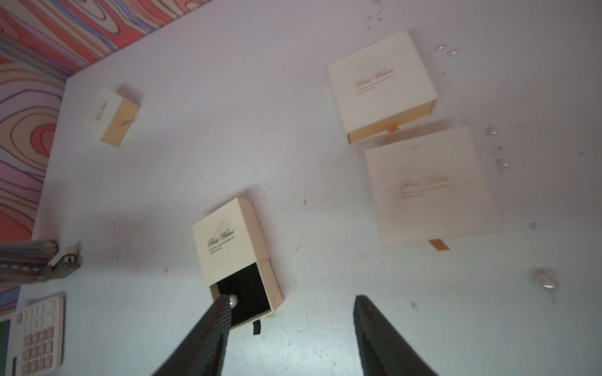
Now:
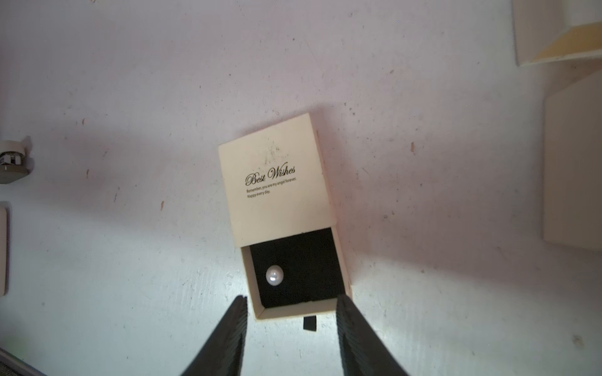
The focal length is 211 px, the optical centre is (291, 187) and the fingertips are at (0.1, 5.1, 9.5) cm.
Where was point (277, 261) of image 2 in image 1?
[233, 291]
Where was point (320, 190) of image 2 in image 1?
[247, 241]
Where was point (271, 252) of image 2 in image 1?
[229, 286]
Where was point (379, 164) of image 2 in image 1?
[288, 216]
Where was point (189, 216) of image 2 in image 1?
[182, 274]
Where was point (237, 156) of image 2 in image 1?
[202, 230]
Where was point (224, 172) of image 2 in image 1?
[196, 241]
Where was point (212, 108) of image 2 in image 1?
[191, 200]
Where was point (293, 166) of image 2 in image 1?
[232, 230]
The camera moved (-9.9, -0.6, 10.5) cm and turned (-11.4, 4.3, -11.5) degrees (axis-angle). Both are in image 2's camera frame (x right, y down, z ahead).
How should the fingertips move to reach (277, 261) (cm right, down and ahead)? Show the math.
Match in image 1: (233, 291)
Lens distortion: small
Corrected for the turn = (233, 291) rotated by (11.4, -4.3, 11.5) degrees = (205, 231)
Parallax in x = 205 - 277 = -72 px
Pixels from centre = 205 - 291 = -86 px
Depth = (focal length * move right - pixels from centre * move ahead) / parallax = (211 * (-9.9) - (-86) * 10.5) / (-72) = (-2088.9 - (-903)) / (-72) = -1185.9 / (-72) = 16.5 cm
Right of the camera: about -1.1 cm
Down from the camera: about 5.4 cm
Offset = (right, down, depth) - fingertips = (-1.1, 5.4, 16.5) - (0.1, 5.1, 9.5) = (-1.2, 0.3, 7.0) cm
Would closing now pinch that exact spot? no
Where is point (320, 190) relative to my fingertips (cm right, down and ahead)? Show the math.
Match in image 1: (247, 241)
Lens distortion: small
Corrected for the turn = (247, 241) rotated by (11.4, -4.3, 11.5) degrees = (226, 188)
Parallax in x = 226 - 320 = -94 px
Pixels from centre = 226 - 291 = -65 px
Depth = (focal length * move right - pixels from centre * move ahead) / parallax = (211 * (-9.9) - (-65) * 10.5) / (-94) = (-2088.9 - (-682.5)) / (-94) = -1406.4 / (-94) = 15.0 cm
Right of the camera = (x - centre x) * depth / focal length = (320 - 291) * 15.0 / 211 = 2.1 cm
Down from the camera = (y - centre y) * depth / focal length = (190 - 187) * 15.0 / 211 = 0.2 cm
Offset = (right, down, depth) - fingertips = (2.1, 0.2, 15.0) - (0.1, 5.1, 9.5) = (2.0, -4.9, 5.5) cm
Would closing now pinch that exact spot? no
